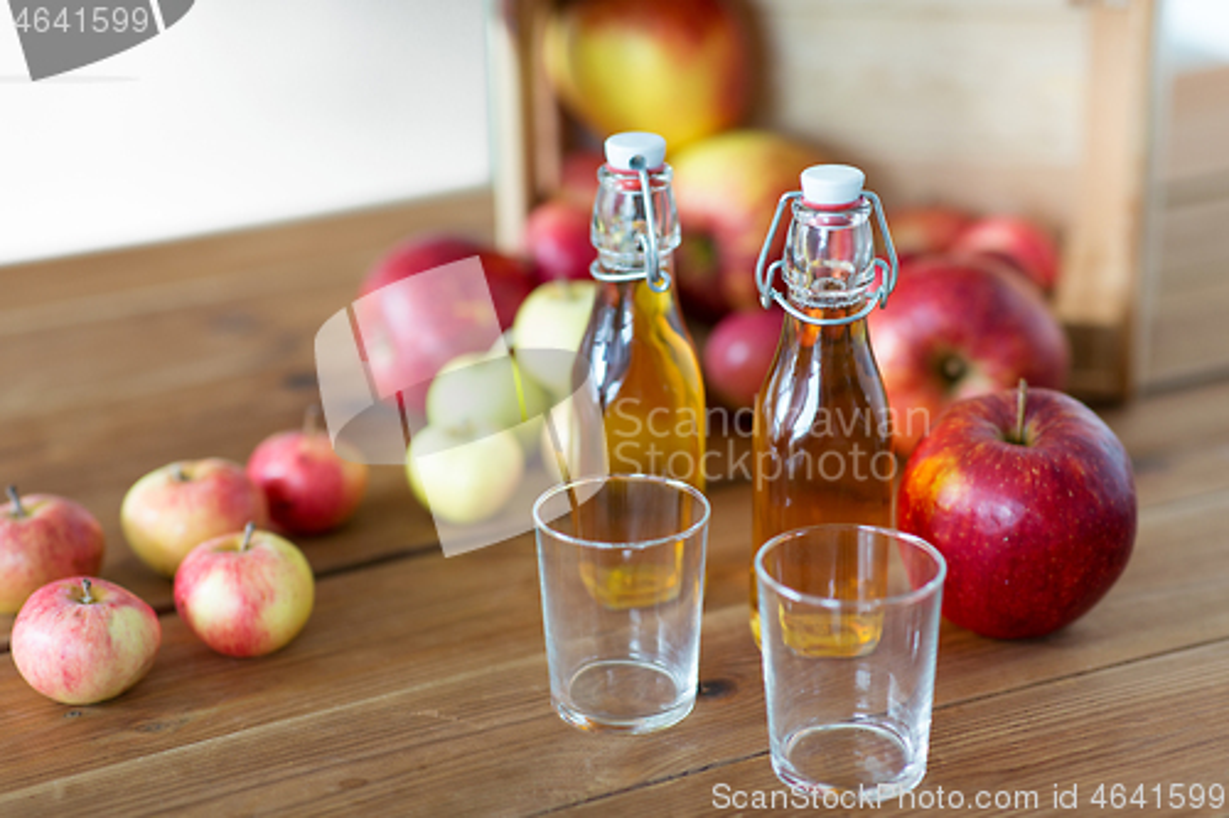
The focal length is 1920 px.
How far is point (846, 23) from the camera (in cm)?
103.7
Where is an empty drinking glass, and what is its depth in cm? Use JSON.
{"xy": [623, 598], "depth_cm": 69.2}
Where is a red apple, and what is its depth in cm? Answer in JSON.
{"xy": [1021, 509], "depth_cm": 70.1}
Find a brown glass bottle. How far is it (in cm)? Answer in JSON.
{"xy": [642, 362], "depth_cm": 76.6}
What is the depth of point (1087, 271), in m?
0.931
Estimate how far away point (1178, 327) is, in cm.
99.1
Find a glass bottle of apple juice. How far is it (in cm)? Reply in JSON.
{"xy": [827, 401], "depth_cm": 70.4}
